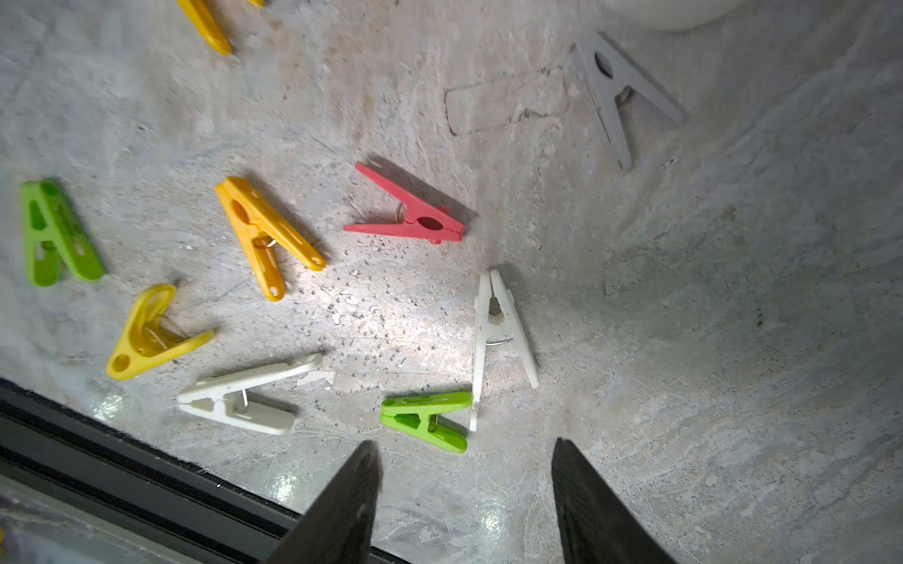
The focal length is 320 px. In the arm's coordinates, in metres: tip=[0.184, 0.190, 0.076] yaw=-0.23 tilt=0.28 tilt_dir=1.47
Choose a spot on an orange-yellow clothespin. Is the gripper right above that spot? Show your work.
Orange-yellow clothespin: at (261, 228)
Where the gripper would land: (465, 351)
Offset right in the picture ≈ -0.096 m
Offset up in the picture ≈ 0.062 m
Picture right, in the arm's axes = (cos(yaw), sin(yaw)) = (cos(-0.23), sin(-0.23)) = (0.974, -0.228)
Picture up, in the arm's axes = (-sin(yaw), cos(yaw)) = (0.228, 0.974)
Move = offset right * picture right + offset up * picture up = -0.096 * (0.974, -0.228) + 0.062 * (0.228, 0.974) = (-0.079, 0.082) m
Goal = tip + move = (0.184, 0.190) + (-0.079, 0.082) = (0.105, 0.272) m
Length of the move = sqrt((-0.079)^2 + 0.082^2) = 0.114 m
Lined up (within 0.02 m)? 0.114 >= 0.02, so no
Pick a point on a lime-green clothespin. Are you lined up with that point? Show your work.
Lime-green clothespin: at (409, 414)
Where the gripper would land: (465, 351)
Offset right in the picture ≈ -0.031 m
Offset up in the picture ≈ -0.033 m
Picture right, in the arm's axes = (cos(yaw), sin(yaw)) = (cos(-0.23), sin(-0.23)) = (0.974, -0.228)
Picture up, in the arm's axes = (-sin(yaw), cos(yaw)) = (0.228, 0.974)
Move = offset right * picture right + offset up * picture up = -0.031 * (0.974, -0.228) + (-0.033) * (0.228, 0.974) = (-0.038, -0.025) m
Goal = tip + move = (0.184, 0.190) + (-0.038, -0.025) = (0.146, 0.165) m
Length of the move = sqrt((-0.038)^2 + (-0.025)^2) = 0.045 m
Lined up (within 0.02 m)? 0.045 >= 0.02, so no
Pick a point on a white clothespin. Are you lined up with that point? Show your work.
White clothespin: at (496, 330)
Where the gripper would land: (465, 351)
Offset right in the picture ≈ 0.015 m
Offset up in the picture ≈ 0.013 m
Picture right, in the arm's axes = (cos(yaw), sin(yaw)) = (cos(-0.23), sin(-0.23)) = (0.974, -0.228)
Picture up, in the arm's axes = (-sin(yaw), cos(yaw)) = (0.228, 0.974)
Move = offset right * picture right + offset up * picture up = 0.015 * (0.974, -0.228) + 0.013 * (0.228, 0.974) = (0.018, 0.009) m
Goal = tip + move = (0.184, 0.190) + (0.018, 0.009) = (0.202, 0.199) m
Length of the move = sqrt(0.018^2 + 0.009^2) = 0.02012 m
Lined up (within 0.02 m)? 0.02012 >= 0.02, so no
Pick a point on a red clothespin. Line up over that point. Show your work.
Red clothespin: at (428, 222)
Where the gripper would land: (465, 351)
Offset right in the picture ≈ -0.018 m
Offset up in the picture ≈ 0.065 m
Picture right, in the arm's axes = (cos(yaw), sin(yaw)) = (cos(-0.23), sin(-0.23)) = (0.974, -0.228)
Picture up, in the arm's axes = (-sin(yaw), cos(yaw)) = (0.228, 0.974)
Move = offset right * picture right + offset up * picture up = -0.018 * (0.974, -0.228) + 0.065 * (0.228, 0.974) = (-0.003, 0.067) m
Goal = tip + move = (0.184, 0.190) + (-0.003, 0.067) = (0.181, 0.257) m
Length of the move = sqrt((-0.003)^2 + 0.067^2) = 0.067 m
Already lined up (within 0.02 m)? 0.067 >= 0.02, so no
